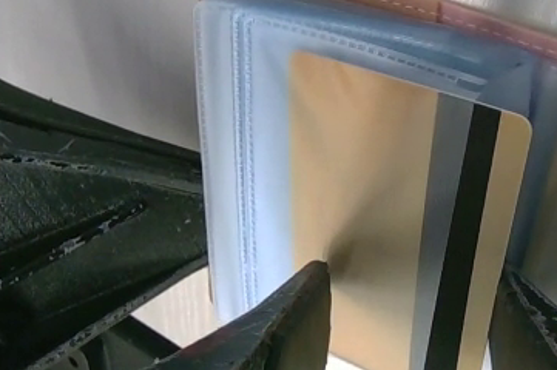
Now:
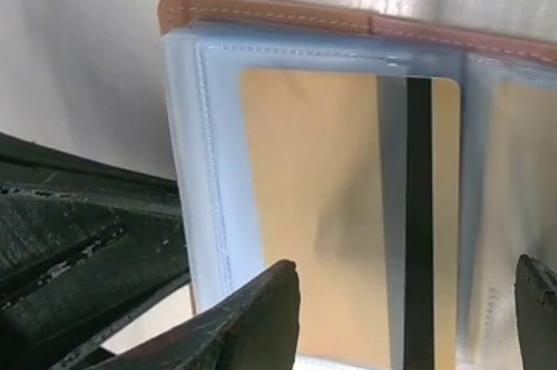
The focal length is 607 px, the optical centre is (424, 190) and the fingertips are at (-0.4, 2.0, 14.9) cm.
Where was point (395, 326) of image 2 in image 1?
[418, 345]
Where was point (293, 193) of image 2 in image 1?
[332, 192]
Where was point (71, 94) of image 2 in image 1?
[95, 45]
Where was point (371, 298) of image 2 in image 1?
[403, 310]
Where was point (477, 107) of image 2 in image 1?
[546, 127]
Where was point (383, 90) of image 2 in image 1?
[444, 102]
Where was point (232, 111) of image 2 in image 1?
[269, 95]
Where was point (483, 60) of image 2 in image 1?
out of view
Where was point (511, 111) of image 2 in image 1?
out of view
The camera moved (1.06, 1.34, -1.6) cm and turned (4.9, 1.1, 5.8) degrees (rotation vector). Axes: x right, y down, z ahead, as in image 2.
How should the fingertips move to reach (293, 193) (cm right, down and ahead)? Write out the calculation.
Match in image 1: (332, 192)
Lens distortion: small
Corrected for the turn = (332, 192) rotated by (-4.9, -1.1, -5.8) degrees = (323, 254)
Disparity in y = 254 - 193 = 61 px
Pixels from centre = 254 - 190 = 64 px
Depth = (focal length * move down - pixels from centre * move ahead) / disparity = (607 * 1.34 - 64 * (-1.6)) / 61 = (813.38 - (-102.4)) / 61 = 915.78 / 61 = 15.0 cm
Right of the camera = (x - centre x) * depth / focal length = (293 - 424) * 15.0 / 607 = -3.2 cm
Down from the camera = (y - centre y) * depth / focal length = (193 - 190) * 15.0 / 607 = 0.1 cm
Offset = (right, down, depth) - fingertips = (-3.2, 0.1, 15.0) - (-0.4, 2.0, 14.9) = (-2.8, -1.9, 0.1) cm
If I closed now, would that point be between the fingertips? no
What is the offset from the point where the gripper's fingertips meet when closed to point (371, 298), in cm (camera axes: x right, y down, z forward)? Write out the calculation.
Match in image 1: (403, 310)
Lens distortion: small
Corrected for the turn = (403, 310) rotated by (-4.9, -1.1, -5.8) degrees = (406, 367)
Disparity in y = 367 - 298 = 69 px
Pixels from centre = 367 - 190 = 177 px
Depth = (focal length * move down - pixels from centre * move ahead) / disparity = (607 * 1.34 - 177 * (-1.6)) / 69 = (813.38 - (-283.2)) / 69 = 1096.58 / 69 = 15.9 cm
Right of the camera = (x - centre x) * depth / focal length = (371 - 424) * 15.9 / 607 = -1.4 cm
Down from the camera = (y - centre y) * depth / focal length = (298 - 190) * 15.9 / 607 = 2.8 cm
Offset = (right, down, depth) - fingertips = (-1.4, 2.8, 15.9) - (-0.4, 2.0, 14.9) = (-1.0, 0.8, 1.0) cm
If I closed now, would that point be between the fingertips? maybe
